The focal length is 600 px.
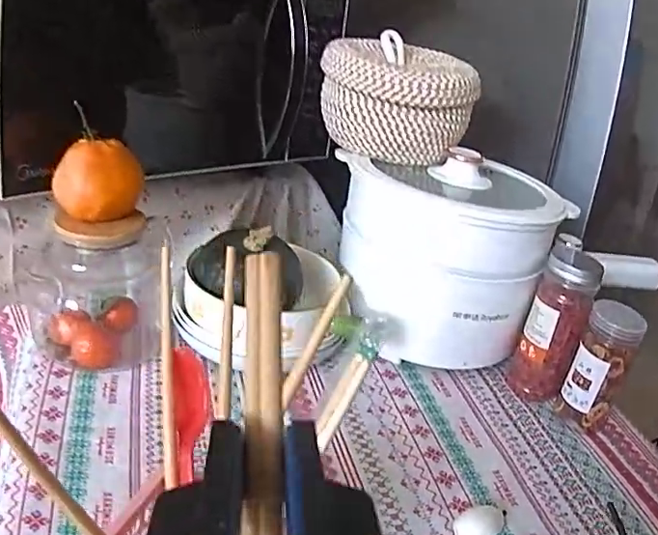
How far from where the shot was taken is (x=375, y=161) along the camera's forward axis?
601mm

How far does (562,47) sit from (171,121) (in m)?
0.506

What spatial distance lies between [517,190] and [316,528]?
1.844ft

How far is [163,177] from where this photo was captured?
63.7 cm

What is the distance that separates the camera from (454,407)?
53.8cm

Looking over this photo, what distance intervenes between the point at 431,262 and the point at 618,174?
1.418 ft

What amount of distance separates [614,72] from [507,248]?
0.339 metres

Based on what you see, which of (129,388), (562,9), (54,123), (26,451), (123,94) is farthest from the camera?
(562,9)

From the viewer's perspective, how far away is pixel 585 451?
0.501m

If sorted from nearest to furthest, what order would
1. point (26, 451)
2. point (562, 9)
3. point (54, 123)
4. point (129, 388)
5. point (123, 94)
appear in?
point (26, 451)
point (129, 388)
point (54, 123)
point (123, 94)
point (562, 9)

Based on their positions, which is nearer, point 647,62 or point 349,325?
point 349,325

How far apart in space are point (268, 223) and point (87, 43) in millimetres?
377

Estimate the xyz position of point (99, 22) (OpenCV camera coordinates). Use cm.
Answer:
(-21.4, -23.8, 50.6)

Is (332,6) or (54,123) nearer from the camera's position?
(54,123)

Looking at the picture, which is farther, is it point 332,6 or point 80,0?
point 332,6

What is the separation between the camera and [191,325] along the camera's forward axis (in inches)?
20.50

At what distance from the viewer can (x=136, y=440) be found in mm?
422

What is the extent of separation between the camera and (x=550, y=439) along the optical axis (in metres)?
0.510

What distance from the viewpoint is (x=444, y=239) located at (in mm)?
515

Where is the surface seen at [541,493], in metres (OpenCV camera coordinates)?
(0.180, 0.183, 0.444)

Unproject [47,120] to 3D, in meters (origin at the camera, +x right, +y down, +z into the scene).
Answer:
(-0.265, -0.144, 0.510)

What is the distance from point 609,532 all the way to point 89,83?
618 mm

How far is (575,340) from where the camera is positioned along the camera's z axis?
536mm
